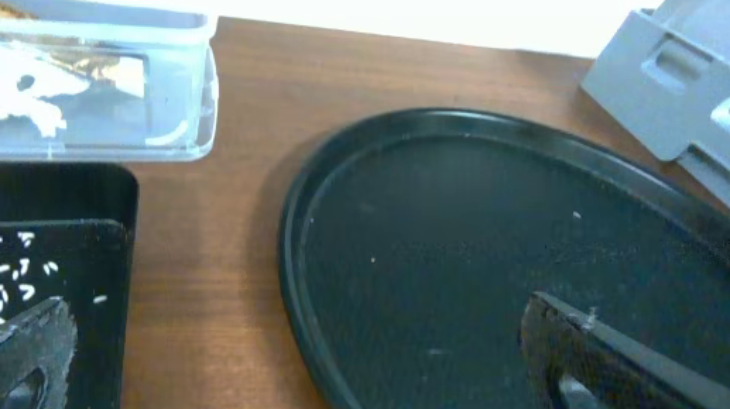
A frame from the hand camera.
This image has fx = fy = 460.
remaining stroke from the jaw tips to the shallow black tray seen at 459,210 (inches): 9.1
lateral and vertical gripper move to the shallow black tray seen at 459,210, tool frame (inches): 4.8 right, 4.7 down
